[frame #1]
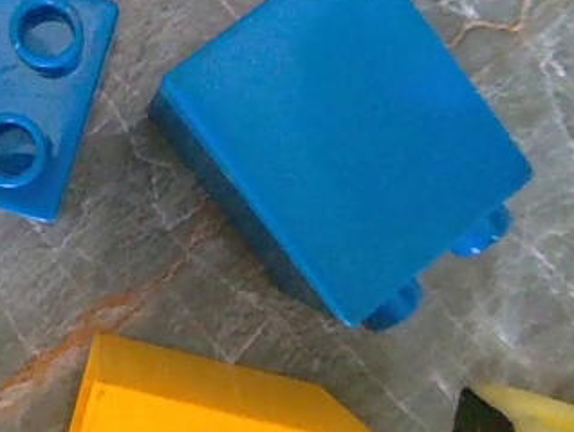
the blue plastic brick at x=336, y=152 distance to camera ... 8.8 cm
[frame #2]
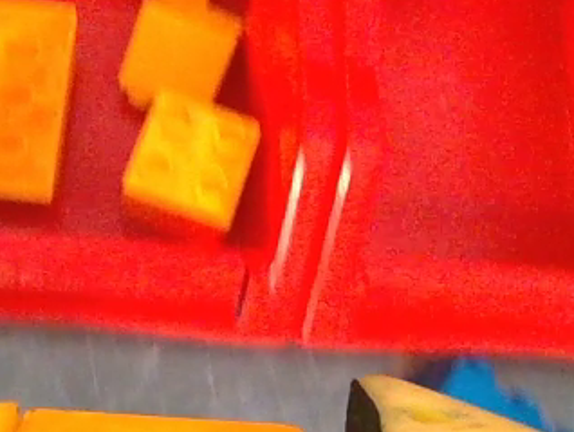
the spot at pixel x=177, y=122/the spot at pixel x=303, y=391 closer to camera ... the spot at pixel x=177, y=122
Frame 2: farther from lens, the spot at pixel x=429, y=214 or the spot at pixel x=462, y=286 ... the spot at pixel x=429, y=214
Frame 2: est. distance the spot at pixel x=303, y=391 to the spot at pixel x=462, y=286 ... 6.3 cm
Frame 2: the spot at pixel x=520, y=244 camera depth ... 25.8 cm
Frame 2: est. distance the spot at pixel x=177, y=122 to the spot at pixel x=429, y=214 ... 9.9 cm
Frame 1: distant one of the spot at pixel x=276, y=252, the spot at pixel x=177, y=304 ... the spot at pixel x=177, y=304
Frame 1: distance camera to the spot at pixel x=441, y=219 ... 9.2 cm
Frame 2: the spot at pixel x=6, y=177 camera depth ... 20.1 cm
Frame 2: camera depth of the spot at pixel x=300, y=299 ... 19.3 cm
